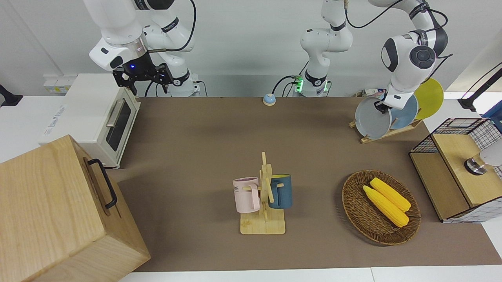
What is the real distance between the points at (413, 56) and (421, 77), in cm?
7.3
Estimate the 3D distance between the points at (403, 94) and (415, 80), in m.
0.085
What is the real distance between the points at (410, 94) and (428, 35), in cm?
18.1
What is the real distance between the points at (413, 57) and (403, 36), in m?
0.113
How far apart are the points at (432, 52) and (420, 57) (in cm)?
3.8
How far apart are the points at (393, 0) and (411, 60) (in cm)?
25.1
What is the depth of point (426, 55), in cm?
69.3
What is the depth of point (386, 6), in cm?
82.9
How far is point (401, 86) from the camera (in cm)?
79.0
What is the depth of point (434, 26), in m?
0.753
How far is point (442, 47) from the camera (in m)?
0.745
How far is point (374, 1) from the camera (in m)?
0.822
